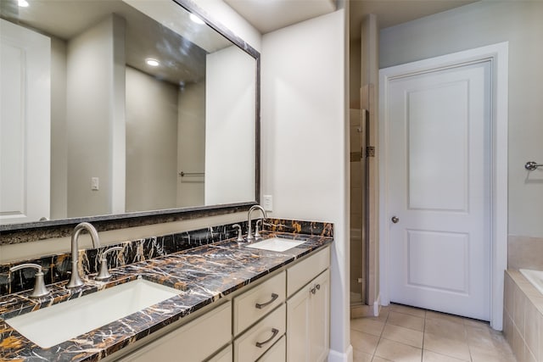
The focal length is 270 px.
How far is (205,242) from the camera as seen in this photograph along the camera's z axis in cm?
155

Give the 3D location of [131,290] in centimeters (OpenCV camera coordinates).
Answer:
(-51, 40, 100)

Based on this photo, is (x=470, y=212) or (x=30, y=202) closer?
(x=30, y=202)

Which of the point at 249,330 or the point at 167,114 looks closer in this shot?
the point at 249,330

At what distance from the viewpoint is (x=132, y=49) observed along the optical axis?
129cm

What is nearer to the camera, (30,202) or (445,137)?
(30,202)

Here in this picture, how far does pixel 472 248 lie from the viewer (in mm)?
2406

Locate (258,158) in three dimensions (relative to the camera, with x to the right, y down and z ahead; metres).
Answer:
(-0.10, -0.16, 2.05)

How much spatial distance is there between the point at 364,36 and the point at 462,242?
208cm

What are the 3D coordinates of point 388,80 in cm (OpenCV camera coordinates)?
(117, -101, 275)

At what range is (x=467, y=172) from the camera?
2418mm

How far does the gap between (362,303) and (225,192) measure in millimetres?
1734

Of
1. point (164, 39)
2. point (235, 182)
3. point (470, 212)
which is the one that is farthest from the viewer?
point (470, 212)

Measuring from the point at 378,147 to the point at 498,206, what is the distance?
1070 mm

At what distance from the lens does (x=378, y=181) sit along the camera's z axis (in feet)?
8.84

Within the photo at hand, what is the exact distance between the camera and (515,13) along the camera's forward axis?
7.23 ft

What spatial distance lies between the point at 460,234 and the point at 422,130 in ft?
3.27

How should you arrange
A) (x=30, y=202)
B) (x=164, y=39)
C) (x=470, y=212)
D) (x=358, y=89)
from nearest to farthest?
1. (x=30, y=202)
2. (x=164, y=39)
3. (x=470, y=212)
4. (x=358, y=89)

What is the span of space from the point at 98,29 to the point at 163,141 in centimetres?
54

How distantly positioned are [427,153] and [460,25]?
3.78ft

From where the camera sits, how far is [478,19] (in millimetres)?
2352

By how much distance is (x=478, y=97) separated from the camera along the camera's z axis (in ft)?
7.82

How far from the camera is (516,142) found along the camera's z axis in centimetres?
217
